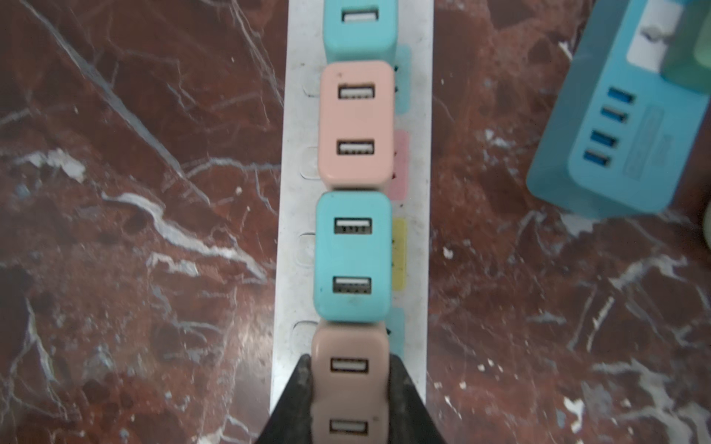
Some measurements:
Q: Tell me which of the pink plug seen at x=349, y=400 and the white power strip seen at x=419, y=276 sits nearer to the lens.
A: The pink plug.
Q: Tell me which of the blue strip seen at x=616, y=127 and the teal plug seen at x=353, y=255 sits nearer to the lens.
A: The teal plug.
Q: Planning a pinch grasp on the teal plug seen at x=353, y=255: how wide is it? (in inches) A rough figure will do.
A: 1 in.
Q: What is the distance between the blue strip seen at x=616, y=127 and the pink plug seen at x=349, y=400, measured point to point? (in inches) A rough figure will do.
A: 7 in.
